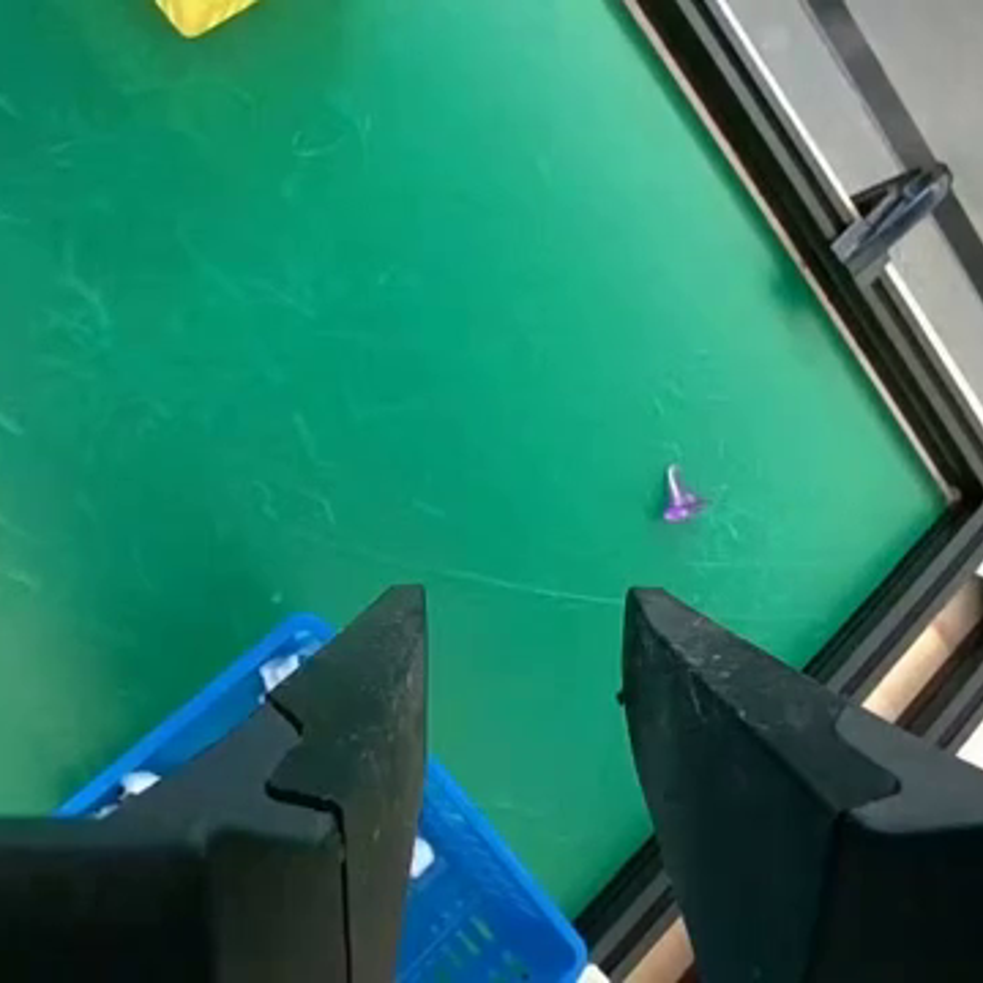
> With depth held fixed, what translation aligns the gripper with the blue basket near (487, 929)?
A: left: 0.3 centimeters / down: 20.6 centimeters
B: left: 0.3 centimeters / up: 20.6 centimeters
A
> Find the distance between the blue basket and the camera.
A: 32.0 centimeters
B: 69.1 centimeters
A
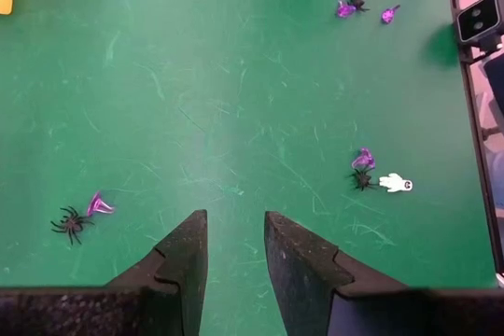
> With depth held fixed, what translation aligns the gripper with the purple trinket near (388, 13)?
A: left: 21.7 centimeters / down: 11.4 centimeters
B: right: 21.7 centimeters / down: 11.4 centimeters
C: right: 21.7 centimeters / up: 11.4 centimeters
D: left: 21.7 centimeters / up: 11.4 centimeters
C
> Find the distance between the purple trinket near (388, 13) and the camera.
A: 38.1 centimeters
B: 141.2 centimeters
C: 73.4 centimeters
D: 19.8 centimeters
A
